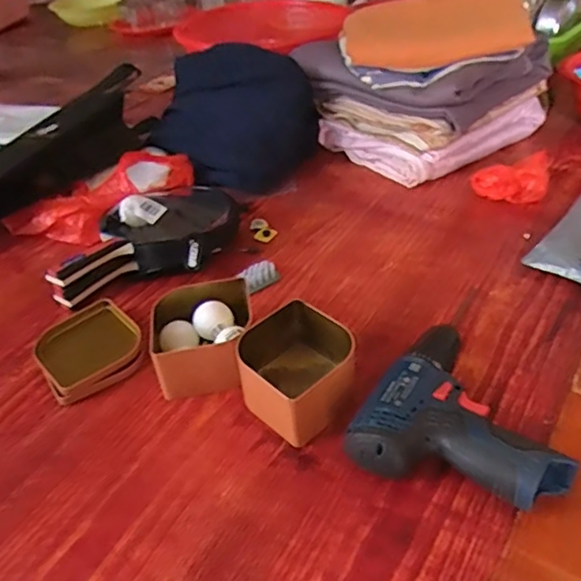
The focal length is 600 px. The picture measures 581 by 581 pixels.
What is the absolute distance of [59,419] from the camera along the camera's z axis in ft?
1.886

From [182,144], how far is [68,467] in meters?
0.551

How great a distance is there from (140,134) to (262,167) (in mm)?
317

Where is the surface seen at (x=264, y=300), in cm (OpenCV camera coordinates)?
(-2.9, 1.1, 68.1)

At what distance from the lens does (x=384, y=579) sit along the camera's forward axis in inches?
17.02

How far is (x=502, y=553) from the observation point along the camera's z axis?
438mm

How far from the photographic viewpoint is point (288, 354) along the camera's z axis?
0.613m

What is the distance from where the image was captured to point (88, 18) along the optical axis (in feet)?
6.162

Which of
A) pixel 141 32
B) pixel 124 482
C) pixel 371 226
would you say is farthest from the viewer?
pixel 141 32

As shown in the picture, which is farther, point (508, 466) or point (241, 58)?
point (241, 58)

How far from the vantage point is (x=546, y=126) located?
1002 mm

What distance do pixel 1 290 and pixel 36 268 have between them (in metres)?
0.057

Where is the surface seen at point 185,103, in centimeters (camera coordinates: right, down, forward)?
(-16.7, -29.9, 96.2)

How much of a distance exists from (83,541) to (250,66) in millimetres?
723

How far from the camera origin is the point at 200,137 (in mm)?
920

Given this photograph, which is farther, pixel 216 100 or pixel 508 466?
pixel 216 100

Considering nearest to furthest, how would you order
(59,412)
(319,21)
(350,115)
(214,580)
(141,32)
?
(214,580), (59,412), (350,115), (319,21), (141,32)

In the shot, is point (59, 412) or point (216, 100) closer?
point (59, 412)

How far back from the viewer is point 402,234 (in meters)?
0.768

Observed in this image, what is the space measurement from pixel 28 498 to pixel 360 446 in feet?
0.938

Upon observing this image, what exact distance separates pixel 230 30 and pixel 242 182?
0.602 m

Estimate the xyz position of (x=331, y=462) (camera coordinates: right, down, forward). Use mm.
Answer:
(35, 147, 515)

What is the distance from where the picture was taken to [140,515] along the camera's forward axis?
492 millimetres
